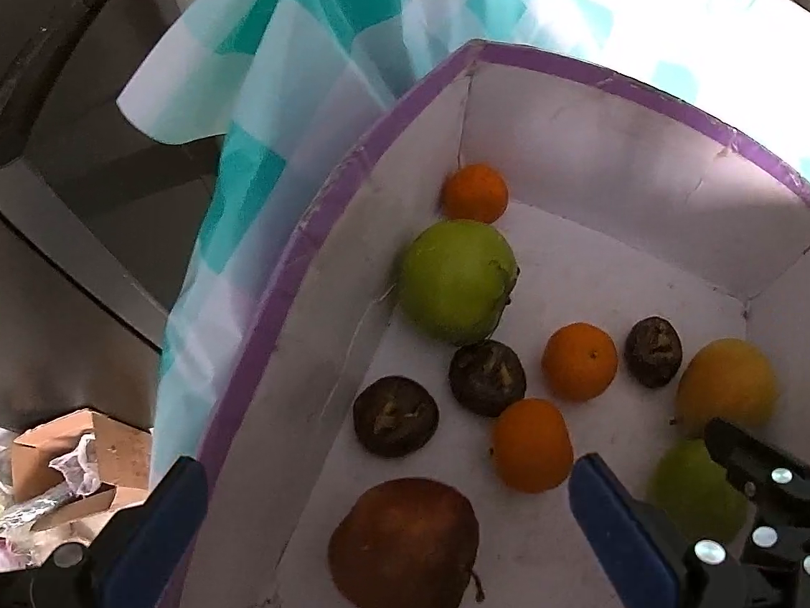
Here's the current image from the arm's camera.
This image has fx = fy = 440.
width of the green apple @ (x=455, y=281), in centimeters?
5.7

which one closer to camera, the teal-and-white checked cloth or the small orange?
teal-and-white checked cloth

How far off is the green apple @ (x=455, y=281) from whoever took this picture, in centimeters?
20.1

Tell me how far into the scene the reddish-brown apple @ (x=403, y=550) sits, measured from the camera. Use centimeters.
15.4

